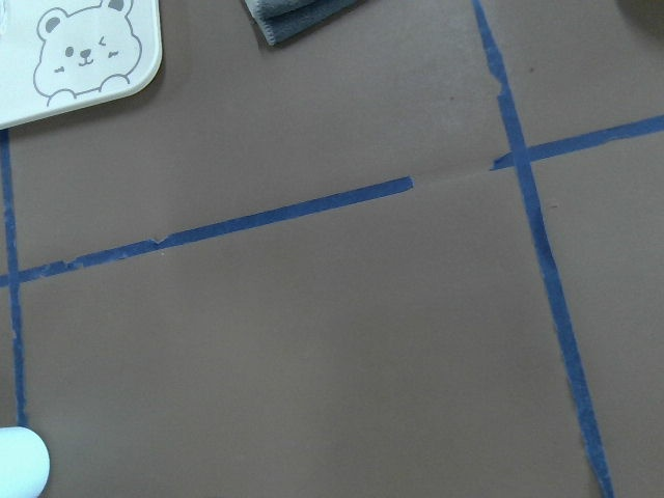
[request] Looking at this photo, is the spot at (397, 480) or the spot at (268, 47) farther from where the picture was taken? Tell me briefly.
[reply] The spot at (268, 47), by depth.
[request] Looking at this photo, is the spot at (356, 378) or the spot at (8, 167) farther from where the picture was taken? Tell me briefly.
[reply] The spot at (8, 167), by depth.
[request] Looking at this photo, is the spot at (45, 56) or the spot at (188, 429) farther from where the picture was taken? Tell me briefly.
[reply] The spot at (45, 56), by depth.
